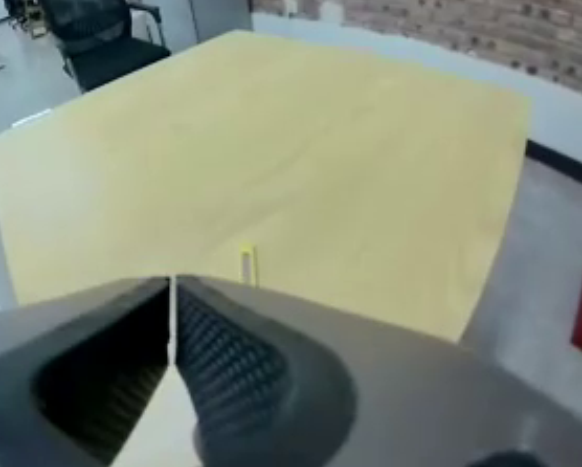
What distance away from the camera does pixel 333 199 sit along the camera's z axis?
0.294 meters

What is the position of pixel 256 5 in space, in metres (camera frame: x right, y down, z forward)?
(-0.135, -1.457, 1.721)

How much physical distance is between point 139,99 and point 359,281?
39.6 cm

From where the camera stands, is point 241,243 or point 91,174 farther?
point 91,174

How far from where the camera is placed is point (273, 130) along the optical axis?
14.18 inches

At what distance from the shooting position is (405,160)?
328 mm

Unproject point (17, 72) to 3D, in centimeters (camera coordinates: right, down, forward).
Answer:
(-275.7, -150.7, 212.0)

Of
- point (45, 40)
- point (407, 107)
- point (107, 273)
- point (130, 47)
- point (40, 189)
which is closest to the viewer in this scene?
point (107, 273)

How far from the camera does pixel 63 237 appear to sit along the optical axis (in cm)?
24.8

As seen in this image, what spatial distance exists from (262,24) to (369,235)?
2067 millimetres

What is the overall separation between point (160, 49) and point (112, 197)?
1.349 m

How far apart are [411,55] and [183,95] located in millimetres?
1446

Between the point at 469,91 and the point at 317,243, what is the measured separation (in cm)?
33.7

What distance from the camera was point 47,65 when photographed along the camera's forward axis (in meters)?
2.179

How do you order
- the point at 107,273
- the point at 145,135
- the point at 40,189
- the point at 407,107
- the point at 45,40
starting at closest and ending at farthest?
the point at 107,273 → the point at 40,189 → the point at 145,135 → the point at 407,107 → the point at 45,40

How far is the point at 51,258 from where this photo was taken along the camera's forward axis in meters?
0.233

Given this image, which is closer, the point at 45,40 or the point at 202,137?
the point at 202,137

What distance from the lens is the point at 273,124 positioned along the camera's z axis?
1.202 ft

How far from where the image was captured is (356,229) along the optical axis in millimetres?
274

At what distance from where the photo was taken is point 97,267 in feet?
0.772

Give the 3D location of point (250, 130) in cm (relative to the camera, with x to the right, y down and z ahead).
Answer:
(-4.4, -11.8, 36.0)

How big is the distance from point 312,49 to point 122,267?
1.613ft

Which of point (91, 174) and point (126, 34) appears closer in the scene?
point (91, 174)
